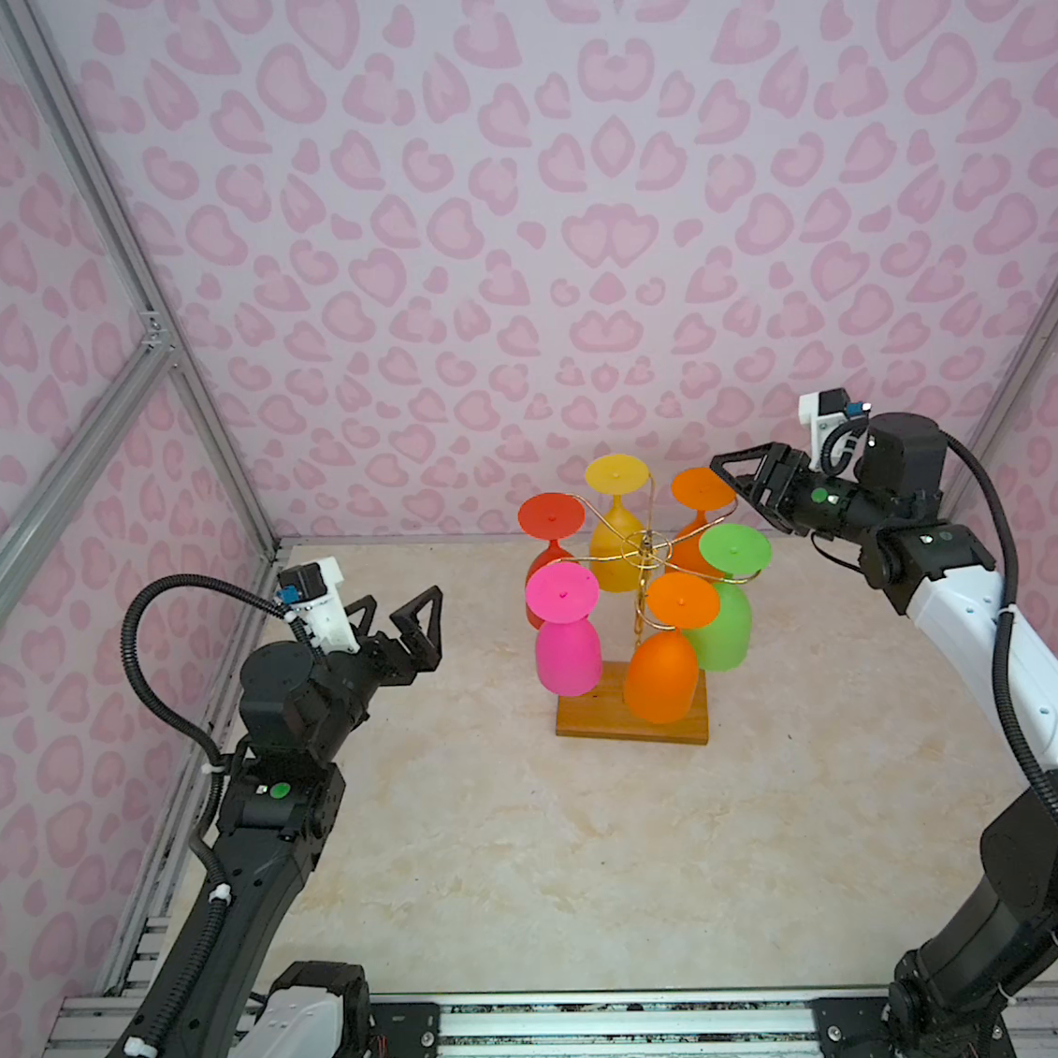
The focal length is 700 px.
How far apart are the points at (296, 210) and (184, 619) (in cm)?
58.1
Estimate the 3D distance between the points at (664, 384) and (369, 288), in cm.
43.4
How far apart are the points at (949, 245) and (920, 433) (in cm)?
46.2
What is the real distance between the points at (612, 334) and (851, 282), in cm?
32.3
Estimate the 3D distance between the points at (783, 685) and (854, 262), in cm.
58.5
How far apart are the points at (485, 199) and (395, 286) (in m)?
0.165
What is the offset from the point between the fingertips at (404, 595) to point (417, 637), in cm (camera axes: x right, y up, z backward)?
3.2, -4.0, 8.6
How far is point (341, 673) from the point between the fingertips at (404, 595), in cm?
12.9
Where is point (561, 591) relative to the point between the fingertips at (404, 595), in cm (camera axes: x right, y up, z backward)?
16.7, 0.4, 1.7
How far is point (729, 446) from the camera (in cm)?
113.0
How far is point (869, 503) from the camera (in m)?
0.663
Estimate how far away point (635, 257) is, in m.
0.906
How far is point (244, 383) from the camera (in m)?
1.026
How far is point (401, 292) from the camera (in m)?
0.935
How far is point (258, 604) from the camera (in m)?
0.600
